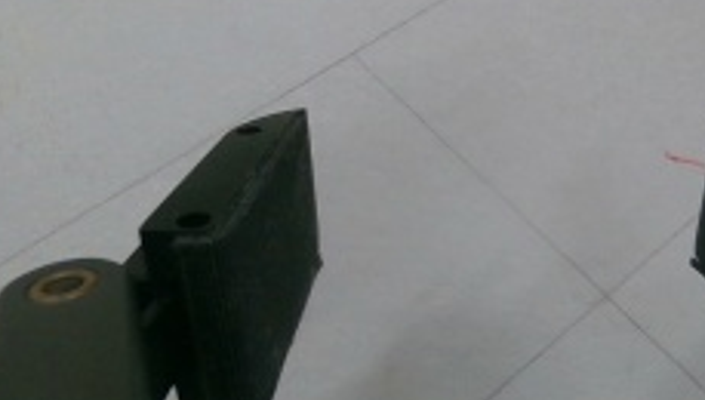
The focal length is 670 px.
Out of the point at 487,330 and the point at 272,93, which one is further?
the point at 272,93

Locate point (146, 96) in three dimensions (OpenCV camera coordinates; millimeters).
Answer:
(-51, -26, 182)

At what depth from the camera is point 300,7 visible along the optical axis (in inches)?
7.60

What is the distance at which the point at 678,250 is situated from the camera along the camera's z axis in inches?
5.38

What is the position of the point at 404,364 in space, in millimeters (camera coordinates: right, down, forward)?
(11, 33, 133)

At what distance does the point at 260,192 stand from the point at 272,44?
0.104 metres

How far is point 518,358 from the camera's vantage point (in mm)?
130

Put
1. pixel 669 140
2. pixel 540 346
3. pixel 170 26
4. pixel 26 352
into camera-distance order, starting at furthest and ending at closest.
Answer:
pixel 170 26 > pixel 669 140 > pixel 540 346 > pixel 26 352

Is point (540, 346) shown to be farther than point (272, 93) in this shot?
No

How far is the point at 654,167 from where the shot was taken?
0.487ft

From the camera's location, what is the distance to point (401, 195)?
15.5 cm

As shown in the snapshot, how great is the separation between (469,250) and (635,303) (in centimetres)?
3.7

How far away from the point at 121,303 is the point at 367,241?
0.253 feet

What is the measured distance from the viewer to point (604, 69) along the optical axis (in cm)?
16.6

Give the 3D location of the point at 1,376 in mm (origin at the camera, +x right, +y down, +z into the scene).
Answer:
(-33, 17, 69)

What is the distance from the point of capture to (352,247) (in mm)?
149

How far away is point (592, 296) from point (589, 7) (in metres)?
0.087

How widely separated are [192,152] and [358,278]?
0.179ft

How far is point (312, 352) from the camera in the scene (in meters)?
0.138

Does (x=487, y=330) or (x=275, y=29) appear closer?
(x=487, y=330)

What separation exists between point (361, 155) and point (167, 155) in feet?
0.153

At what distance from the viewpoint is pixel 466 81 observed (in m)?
0.170

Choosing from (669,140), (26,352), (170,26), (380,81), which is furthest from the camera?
(170,26)
